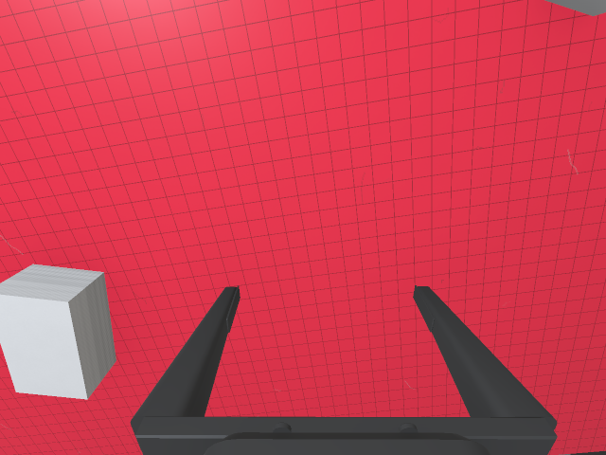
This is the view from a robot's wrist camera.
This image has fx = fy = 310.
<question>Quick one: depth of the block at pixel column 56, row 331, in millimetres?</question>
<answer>Depth: 149 millimetres.</answer>
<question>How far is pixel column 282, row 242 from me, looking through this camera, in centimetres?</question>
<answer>Looks like 15.9 centimetres.</answer>
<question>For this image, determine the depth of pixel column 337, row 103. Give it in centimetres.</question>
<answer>That's 13.3 centimetres.</answer>
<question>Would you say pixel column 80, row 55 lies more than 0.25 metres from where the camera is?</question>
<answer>No</answer>
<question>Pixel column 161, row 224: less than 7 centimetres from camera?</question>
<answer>No</answer>
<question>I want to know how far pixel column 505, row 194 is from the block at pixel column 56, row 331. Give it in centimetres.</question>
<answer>Around 22.7 centimetres, point to point.</answer>
